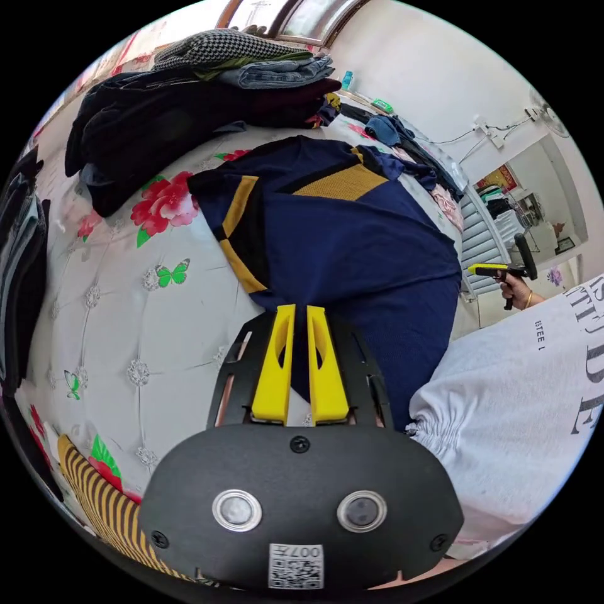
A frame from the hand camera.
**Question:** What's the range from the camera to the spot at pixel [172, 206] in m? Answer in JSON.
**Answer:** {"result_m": 0.189}

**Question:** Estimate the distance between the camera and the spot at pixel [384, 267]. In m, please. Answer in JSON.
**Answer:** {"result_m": 0.264}

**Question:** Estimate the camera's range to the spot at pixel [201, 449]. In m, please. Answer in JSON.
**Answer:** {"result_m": 0.040}

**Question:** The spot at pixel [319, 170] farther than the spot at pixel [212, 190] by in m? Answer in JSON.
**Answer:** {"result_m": 0.082}

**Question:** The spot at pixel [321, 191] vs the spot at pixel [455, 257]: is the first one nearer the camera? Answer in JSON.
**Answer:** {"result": true}

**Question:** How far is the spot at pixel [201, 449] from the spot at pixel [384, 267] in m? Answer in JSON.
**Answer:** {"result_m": 0.296}

